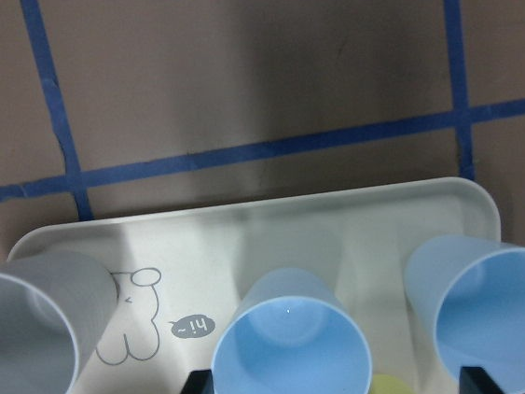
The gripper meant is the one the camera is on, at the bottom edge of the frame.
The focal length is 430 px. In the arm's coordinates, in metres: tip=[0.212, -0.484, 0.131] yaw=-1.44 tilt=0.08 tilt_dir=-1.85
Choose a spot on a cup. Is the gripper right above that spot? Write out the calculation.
Cup: pixel (303, 372)
Going straight down, the gripper lands at: (307, 284)
Error right in the image ≈ -0.006 m
Error up in the image ≈ -0.042 m
Image right, in the arm's axes = (cos(yaw), sin(yaw)) = (cos(-1.44), sin(-1.44)) = (0.130, -0.991)
Image up, in the arm's axes = (-sin(yaw), cos(yaw)) = (0.991, 0.130)
Move = error right × image right + error up × image up = -0.006 × (0.130, -0.991) + (-0.042) × (0.991, 0.130) = (-0.042, 0.000) m
New position = tip + move = (0.212, -0.484) + (-0.042, 0.000) = (0.170, -0.484) m
Distance to move = √((-0.042)² + 0.000²) = 0.042 m
Lined up (within 0.02 m)? 0.042 ≥ 0.02, so no
